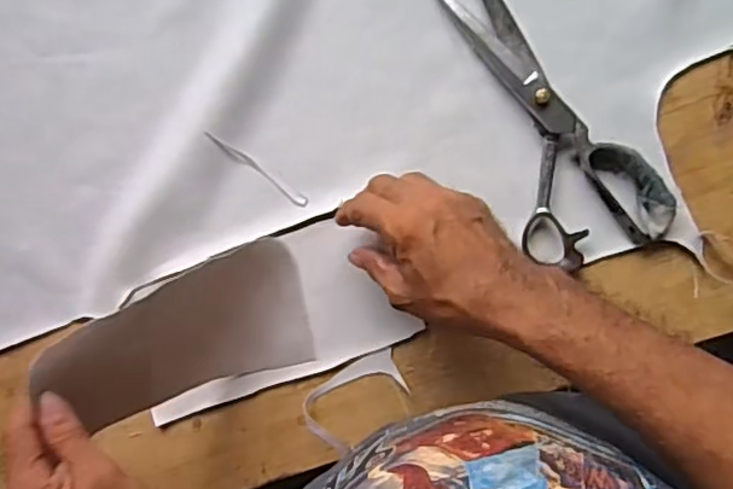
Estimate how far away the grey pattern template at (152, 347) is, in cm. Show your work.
Edges: (32, 397), (301, 284)
Physical span ≈ 21.3 cm
Span in the image = √((301 − 32)² + (397 − 284)²) = 292 px
Focal length ≈ 710 px
Depth = focal length × physical span / span in the image = 710 × 21.3 / 292 = 51.8 cm
